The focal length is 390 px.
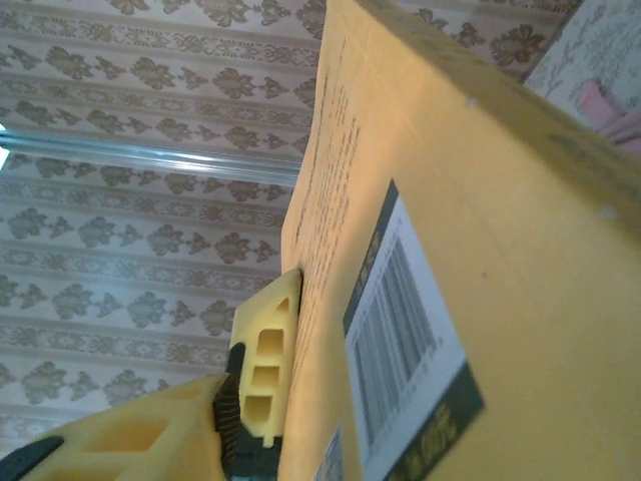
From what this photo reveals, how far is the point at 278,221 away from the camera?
817 millimetres

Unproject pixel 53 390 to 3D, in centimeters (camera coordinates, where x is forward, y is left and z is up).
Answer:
(65.6, 45.8, -25.4)

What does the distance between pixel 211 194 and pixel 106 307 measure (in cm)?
29.5

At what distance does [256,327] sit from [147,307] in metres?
0.658

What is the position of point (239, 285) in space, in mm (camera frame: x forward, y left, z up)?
(757, 162, -87)

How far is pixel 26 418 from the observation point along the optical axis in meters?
0.635

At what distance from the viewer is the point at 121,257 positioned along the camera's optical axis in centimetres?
75.6

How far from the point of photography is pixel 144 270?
75.1cm

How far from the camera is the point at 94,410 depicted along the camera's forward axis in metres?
0.649

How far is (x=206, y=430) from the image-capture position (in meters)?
0.074

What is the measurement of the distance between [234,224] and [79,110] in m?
0.361

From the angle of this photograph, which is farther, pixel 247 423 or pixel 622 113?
pixel 622 113

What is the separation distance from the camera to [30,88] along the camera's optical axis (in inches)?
27.31

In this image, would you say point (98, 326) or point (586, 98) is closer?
point (586, 98)

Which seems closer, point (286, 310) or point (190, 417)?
point (190, 417)

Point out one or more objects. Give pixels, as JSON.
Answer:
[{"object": "barcode cover", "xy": [399, 331]}]

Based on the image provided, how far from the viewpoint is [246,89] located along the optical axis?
0.658 meters

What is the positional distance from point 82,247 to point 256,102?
0.441 meters
